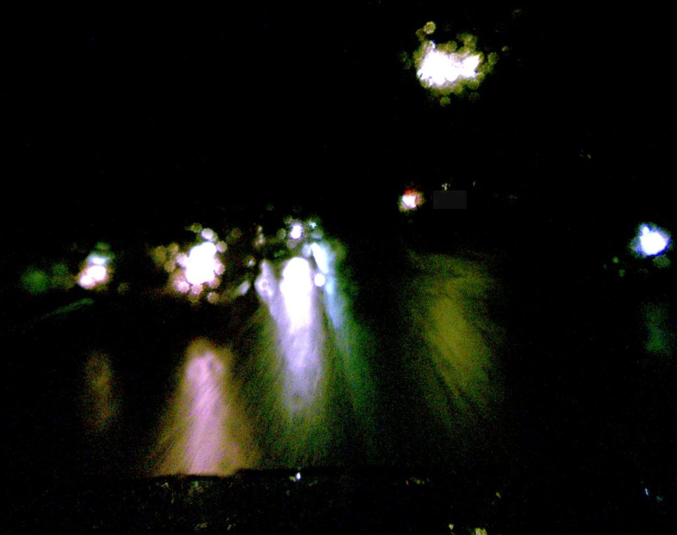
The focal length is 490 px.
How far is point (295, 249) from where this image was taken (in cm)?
1758

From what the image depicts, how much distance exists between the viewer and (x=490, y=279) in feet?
39.8

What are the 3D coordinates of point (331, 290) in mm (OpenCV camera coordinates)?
(-136, 465, 10150)

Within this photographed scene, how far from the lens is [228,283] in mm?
8142

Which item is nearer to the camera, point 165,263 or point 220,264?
point 165,263

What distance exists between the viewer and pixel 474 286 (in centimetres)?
1000

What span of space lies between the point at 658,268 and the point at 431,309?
4.26 meters

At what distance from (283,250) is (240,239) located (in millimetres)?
8134

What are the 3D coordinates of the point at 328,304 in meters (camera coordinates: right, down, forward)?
(-0.18, 0.65, 8.72)

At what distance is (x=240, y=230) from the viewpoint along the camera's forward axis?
8.92m

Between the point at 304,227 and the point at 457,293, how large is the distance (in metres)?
9.04

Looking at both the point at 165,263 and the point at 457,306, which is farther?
the point at 457,306

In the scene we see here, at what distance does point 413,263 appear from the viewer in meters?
14.2

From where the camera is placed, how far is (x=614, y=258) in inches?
345

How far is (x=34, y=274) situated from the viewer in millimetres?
9150

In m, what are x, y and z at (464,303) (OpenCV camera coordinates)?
(2.09, 0.60, 8.25)

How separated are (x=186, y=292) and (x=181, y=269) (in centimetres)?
35

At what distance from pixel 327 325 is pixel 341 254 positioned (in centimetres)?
1064

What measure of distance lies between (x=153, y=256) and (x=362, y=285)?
4769mm

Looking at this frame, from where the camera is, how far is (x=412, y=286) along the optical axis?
10319mm
